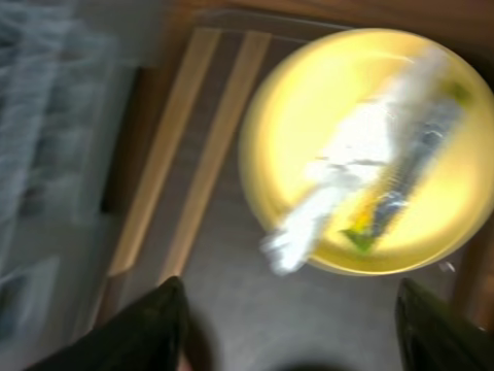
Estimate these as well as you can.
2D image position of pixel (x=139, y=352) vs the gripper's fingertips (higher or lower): lower
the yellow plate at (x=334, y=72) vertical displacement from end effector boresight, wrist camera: 4 cm up
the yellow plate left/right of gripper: right
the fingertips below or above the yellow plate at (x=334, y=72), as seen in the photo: below
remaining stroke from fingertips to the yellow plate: 21 cm
